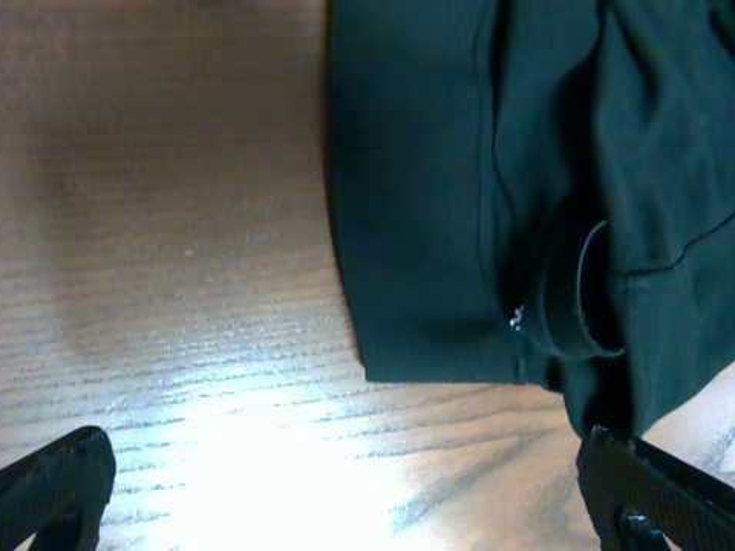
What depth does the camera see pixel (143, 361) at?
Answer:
166 mm or so.
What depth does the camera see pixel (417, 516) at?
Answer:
204 mm or so.
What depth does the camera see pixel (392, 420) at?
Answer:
198 mm or so.
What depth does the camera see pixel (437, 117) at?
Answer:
192 mm or so.
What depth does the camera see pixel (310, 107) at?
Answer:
180 mm or so.
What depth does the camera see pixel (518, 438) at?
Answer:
217 mm or so.
